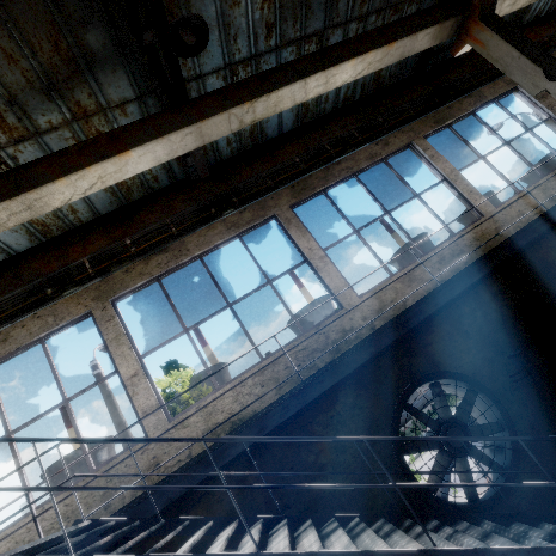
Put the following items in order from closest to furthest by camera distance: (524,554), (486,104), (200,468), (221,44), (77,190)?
(524,554) → (200,468) → (77,190) → (221,44) → (486,104)

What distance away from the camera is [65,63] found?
5.65 meters

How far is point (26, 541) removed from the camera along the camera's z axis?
20.7ft

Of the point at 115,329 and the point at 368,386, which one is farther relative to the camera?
the point at 115,329

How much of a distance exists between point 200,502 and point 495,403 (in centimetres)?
527

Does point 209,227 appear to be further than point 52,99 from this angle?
Yes

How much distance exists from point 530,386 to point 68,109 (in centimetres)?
935

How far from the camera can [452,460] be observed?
21.6 feet

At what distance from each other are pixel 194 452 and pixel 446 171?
26.4 feet

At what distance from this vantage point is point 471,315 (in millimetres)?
7474

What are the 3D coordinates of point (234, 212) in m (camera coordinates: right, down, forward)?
(-0.91, -1.47, 8.45)

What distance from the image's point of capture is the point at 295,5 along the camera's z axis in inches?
263

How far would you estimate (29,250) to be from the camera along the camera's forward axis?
26.8ft

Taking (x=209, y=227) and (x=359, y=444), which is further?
(x=209, y=227)

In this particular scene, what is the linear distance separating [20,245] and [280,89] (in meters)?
6.01

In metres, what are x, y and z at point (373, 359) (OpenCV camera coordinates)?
(1.73, 1.43, 6.81)

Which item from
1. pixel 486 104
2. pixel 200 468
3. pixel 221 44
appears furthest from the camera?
pixel 486 104

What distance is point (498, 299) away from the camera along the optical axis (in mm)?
7587

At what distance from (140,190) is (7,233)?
2.49 meters

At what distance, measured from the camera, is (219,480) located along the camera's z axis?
651cm

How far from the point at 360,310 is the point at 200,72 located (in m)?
5.38

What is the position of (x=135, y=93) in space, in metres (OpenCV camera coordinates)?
(-2.40, -3.17, 6.57)

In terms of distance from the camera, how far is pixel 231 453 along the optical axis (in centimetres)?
445
